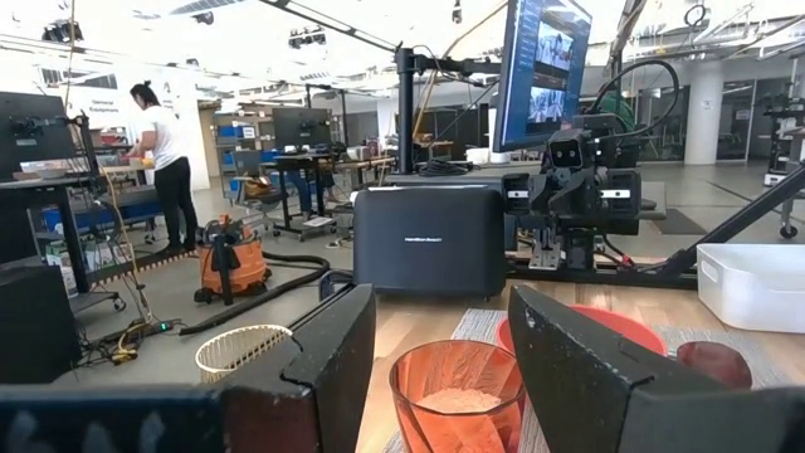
What is the current distance between the fingertips and the cup @ x=455, y=397? [cm] Digits only.
21.9
